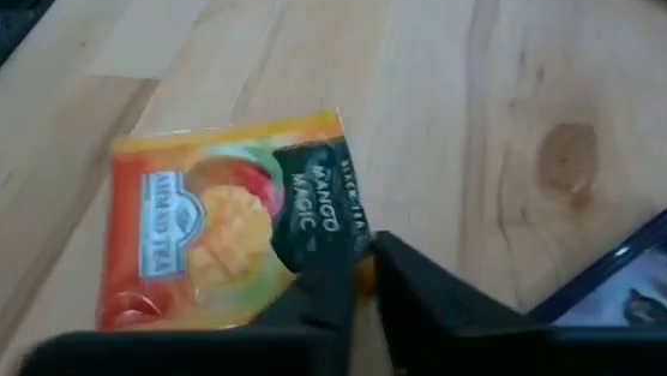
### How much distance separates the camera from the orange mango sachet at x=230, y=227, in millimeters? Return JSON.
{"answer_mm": 107}

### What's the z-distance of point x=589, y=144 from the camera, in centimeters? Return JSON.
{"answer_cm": 10.9}

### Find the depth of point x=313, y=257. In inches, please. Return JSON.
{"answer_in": 4.1}

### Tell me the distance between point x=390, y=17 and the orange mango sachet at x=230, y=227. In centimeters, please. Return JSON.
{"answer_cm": 9.5}

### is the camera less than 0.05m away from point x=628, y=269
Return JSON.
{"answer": false}

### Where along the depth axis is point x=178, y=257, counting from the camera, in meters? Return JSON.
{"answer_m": 0.105}

